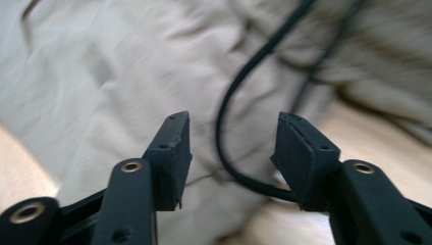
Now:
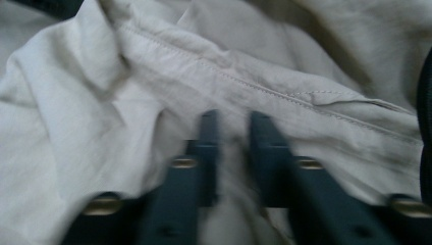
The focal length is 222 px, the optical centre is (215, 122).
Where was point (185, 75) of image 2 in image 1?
out of view
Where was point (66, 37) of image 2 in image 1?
out of view
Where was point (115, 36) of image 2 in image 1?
out of view
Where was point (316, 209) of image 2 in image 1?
on the gripper
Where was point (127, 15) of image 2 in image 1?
out of view
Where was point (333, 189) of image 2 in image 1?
on the gripper
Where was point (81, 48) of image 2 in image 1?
out of view
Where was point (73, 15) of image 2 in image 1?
out of view
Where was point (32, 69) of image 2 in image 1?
out of view
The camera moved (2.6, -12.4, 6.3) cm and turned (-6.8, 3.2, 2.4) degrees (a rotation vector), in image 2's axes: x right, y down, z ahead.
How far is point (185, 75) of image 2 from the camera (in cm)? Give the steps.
Match in image 1: out of view, so can't triangulate
Depth: about 11.4 cm
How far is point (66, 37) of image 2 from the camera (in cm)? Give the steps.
Match in image 1: out of view, so can't triangulate
Depth: about 12.4 cm
